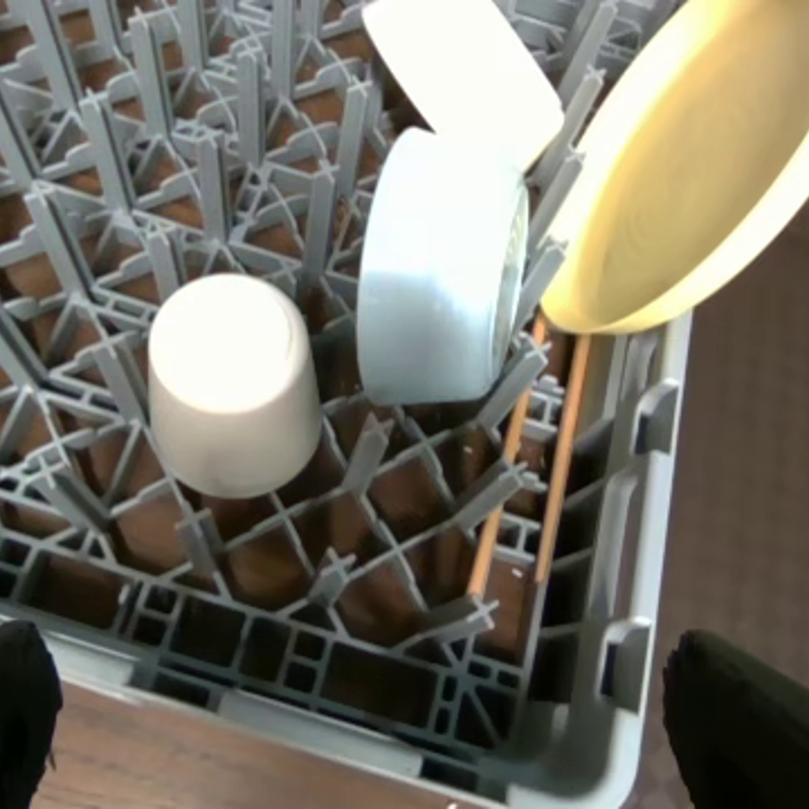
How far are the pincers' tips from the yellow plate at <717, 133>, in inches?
12.8 in from the fingertips.
